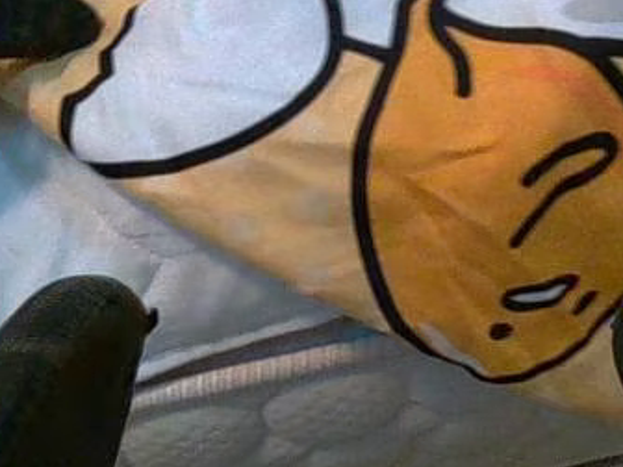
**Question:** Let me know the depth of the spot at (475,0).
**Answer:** 25.5cm.

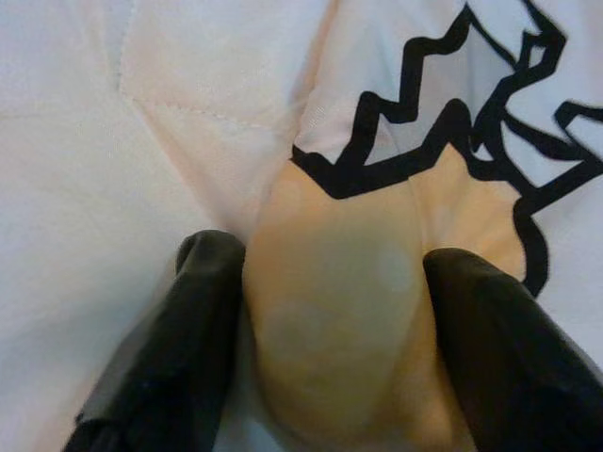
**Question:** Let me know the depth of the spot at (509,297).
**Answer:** 6.8cm.

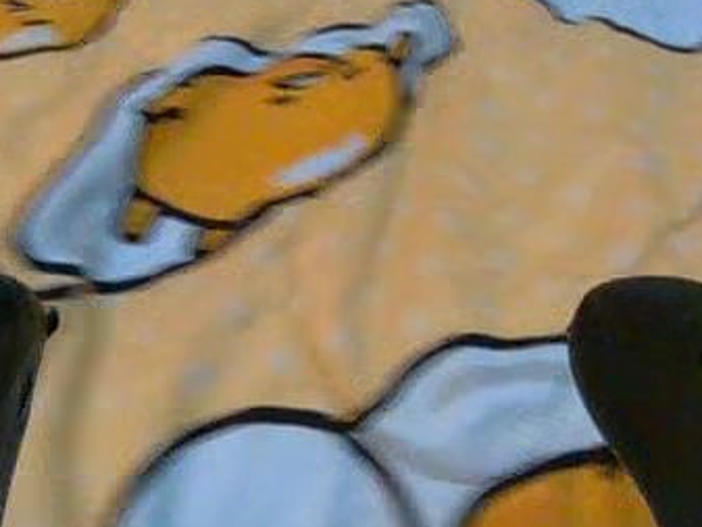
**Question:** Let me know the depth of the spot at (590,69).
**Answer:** 42.5cm.

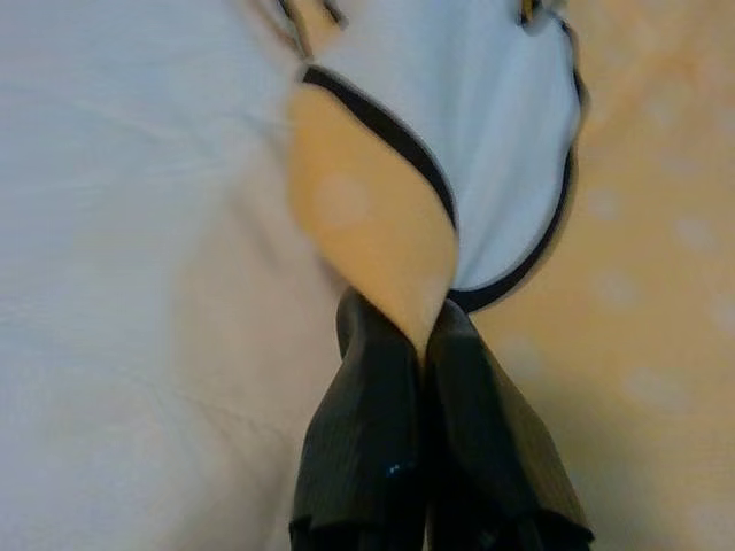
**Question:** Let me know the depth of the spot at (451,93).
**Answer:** 10.8cm.

